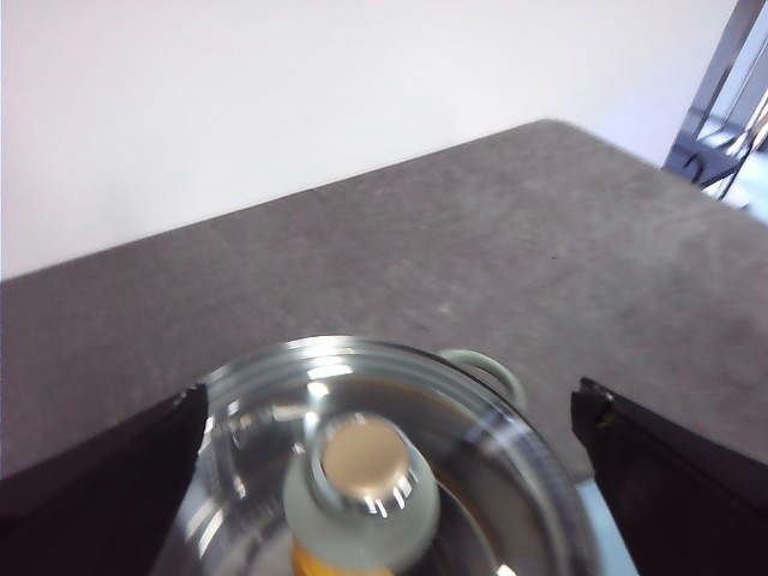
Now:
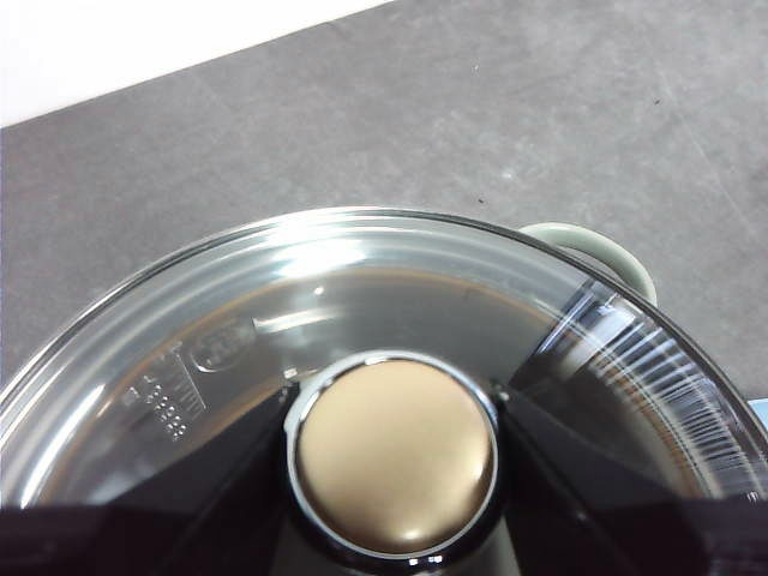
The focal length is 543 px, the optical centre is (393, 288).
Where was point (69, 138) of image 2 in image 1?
[110, 274]
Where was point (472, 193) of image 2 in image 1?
[418, 322]
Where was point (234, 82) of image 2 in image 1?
[240, 233]
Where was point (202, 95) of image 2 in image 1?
[215, 243]
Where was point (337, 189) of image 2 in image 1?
[318, 317]
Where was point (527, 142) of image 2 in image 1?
[459, 285]
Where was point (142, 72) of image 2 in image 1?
[168, 224]
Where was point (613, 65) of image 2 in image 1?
[523, 229]
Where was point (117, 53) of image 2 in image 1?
[152, 211]
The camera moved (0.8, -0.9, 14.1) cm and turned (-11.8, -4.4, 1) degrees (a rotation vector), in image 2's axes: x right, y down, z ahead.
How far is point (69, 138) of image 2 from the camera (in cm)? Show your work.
Match in image 1: (110, 274)
Lens distortion: small
With the camera's turn undone = (110, 274) rotated by (11.8, 4.4, -1) degrees = (154, 167)
Shift in x = 154 − 69 = 85 px
Pixels from centre = 154 − 393 = -239 px
Depth = (focal length × move right − pixels from centre × move ahead) ÷ shift = (543 × 0.8 − (-239) × 14.1) ÷ 85 = (434.4 − (-3369.9)) ÷ 85 = 3804.3 ÷ 85 = 44.8 cm
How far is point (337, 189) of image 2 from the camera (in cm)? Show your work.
Match in image 1: (318, 317)
Lens distortion: small
With the camera's turn undone = (318, 317) rotated by (11.8, 4.4, -1) degrees = (359, 206)
Shift in x = 359 − 337 = 22 px
Pixels from centre = 359 − 393 = -34 px
Depth = (focal length × move right − pixels from centre × move ahead) ÷ shift = (543 × 0.8 − (-34) × 14.1) ÷ 22 = (434.4 − (-479.4)) ÷ 22 = 913.8 ÷ 22 = 41.5 cm
